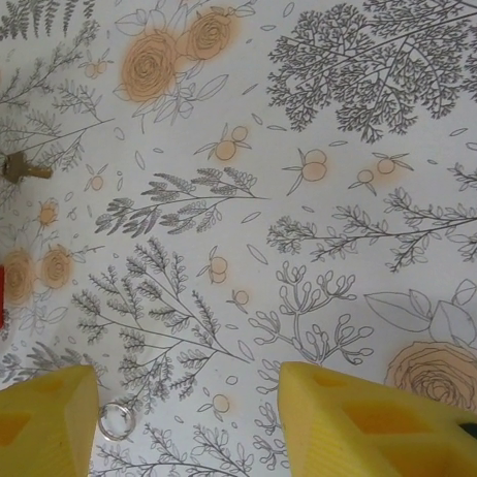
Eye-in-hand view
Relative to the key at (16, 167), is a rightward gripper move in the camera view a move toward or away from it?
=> away from
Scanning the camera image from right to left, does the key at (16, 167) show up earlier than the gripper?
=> no
